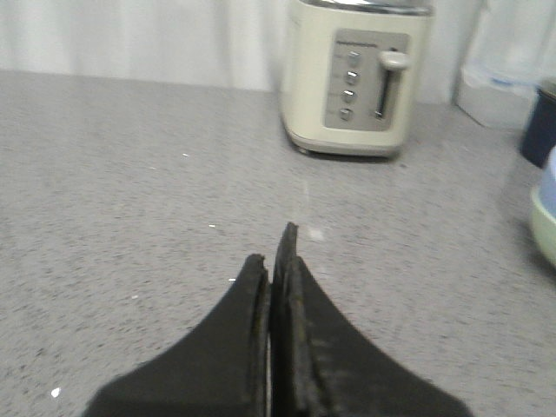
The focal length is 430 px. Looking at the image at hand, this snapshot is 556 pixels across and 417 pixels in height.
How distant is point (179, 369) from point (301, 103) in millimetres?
460

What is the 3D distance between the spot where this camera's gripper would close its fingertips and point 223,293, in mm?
206

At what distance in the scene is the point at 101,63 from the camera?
28.24 inches

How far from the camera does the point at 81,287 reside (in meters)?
0.31

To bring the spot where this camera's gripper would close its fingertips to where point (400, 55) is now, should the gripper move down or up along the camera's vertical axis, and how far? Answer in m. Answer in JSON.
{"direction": "up", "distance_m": 0.173}

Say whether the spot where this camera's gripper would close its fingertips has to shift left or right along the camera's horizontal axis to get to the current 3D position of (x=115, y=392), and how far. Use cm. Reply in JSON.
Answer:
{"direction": "left", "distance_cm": 1.9}

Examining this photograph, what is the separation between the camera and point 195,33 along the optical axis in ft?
2.29

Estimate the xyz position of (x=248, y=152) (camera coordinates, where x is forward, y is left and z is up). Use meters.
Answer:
(0.529, 0.037, 0.048)

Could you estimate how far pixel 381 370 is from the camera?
63 mm

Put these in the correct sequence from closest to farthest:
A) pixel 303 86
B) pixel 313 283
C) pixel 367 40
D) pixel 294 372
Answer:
pixel 294 372, pixel 313 283, pixel 367 40, pixel 303 86

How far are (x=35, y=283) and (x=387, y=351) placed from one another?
0.25 meters

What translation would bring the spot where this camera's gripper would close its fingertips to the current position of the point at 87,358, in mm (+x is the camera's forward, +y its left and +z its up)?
(142, 114, -67)

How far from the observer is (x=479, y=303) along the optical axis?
32.8 cm

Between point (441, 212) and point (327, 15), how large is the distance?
0.766 feet

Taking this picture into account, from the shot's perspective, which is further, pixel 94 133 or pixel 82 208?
pixel 94 133

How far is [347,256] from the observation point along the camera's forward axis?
14.32 inches

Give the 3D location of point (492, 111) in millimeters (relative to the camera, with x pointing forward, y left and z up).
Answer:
(667, -330, 122)

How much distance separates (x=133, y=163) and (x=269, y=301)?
41.9 centimetres

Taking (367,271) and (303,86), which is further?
(303,86)

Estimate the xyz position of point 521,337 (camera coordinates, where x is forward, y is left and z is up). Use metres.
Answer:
(0.301, -0.169, -0.102)

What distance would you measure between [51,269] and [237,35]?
50.3 centimetres

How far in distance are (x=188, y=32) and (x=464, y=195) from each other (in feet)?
1.60

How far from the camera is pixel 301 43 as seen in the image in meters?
0.47

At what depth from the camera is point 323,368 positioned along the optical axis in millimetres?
63

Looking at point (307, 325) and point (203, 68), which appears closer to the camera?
point (307, 325)

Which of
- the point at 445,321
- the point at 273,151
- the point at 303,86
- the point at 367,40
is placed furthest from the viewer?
the point at 273,151

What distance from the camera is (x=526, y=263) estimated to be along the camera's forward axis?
14.78 inches
